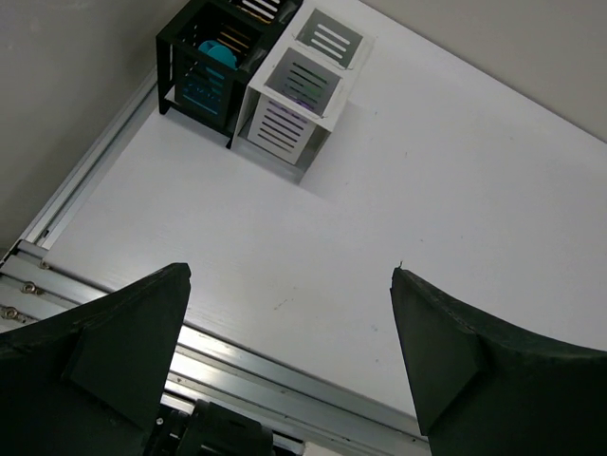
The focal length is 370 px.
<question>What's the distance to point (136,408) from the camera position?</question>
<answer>Roughly 0.104 m</answer>
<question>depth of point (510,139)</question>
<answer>Roughly 0.720 m</answer>
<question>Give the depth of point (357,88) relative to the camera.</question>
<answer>Roughly 0.641 m</answer>
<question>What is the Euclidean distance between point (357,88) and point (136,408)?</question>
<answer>Roughly 0.629 m</answer>
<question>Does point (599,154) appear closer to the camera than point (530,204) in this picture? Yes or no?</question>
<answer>No</answer>
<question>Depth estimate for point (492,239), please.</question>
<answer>Roughly 0.607 m</answer>
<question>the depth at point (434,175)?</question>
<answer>Roughly 0.621 m</answer>
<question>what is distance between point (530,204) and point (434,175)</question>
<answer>Roughly 0.202 m</answer>
